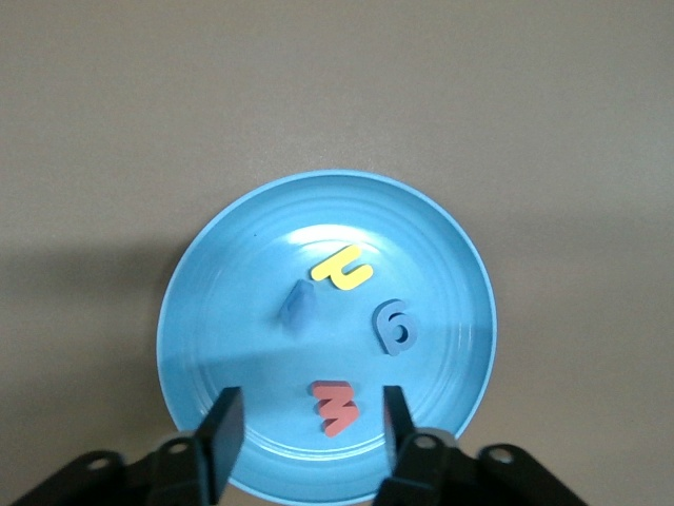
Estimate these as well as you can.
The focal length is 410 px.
[INFO] required gripper move to reach the red zigzag letter: 1.1 cm right, then 4.5 cm down, then 8.2 cm forward
[INFO] Euclidean distance to the blue plate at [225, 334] from fingertips: 9.3 cm
